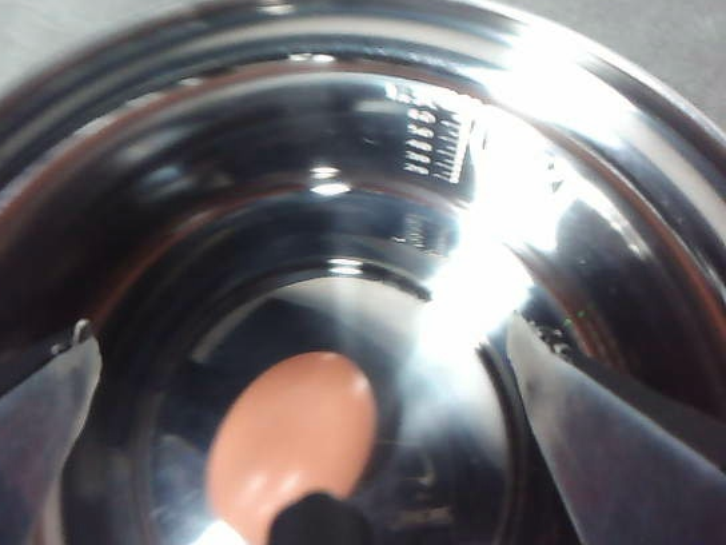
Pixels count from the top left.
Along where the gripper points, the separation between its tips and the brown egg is 2.1 centimeters.
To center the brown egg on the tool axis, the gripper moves 0.3 centimeters to the left and 4.4 centimeters down.
